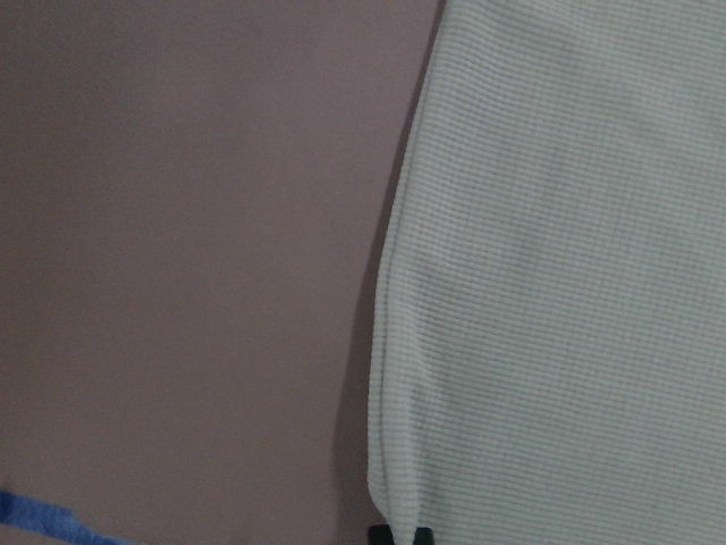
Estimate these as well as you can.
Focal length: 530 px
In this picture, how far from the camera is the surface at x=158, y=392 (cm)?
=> 16.1 cm
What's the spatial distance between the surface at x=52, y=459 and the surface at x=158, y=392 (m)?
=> 0.038 m
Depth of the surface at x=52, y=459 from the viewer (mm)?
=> 160 mm
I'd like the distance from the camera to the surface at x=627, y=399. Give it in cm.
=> 16.3 cm
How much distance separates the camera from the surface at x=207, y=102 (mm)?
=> 160 mm
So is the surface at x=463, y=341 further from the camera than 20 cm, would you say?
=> no
